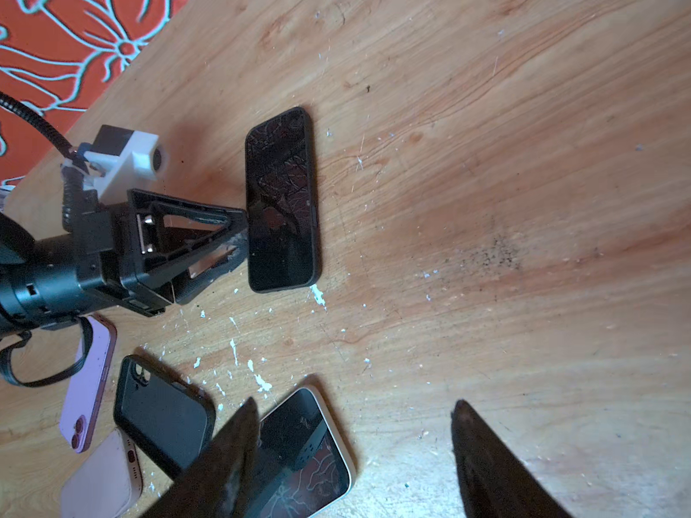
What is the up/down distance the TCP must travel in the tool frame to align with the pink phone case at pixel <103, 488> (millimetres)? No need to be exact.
271 millimeters down
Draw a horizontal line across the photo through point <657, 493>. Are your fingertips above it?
yes
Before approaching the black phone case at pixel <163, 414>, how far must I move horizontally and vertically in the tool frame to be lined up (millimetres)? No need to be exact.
192 millimeters left, 186 millimeters down
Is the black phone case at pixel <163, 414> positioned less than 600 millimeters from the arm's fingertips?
yes
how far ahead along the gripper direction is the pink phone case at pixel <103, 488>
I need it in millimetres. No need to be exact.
114 millimeters
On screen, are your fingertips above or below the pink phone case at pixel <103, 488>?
above
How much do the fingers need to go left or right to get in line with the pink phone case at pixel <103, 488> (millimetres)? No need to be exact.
271 millimeters left
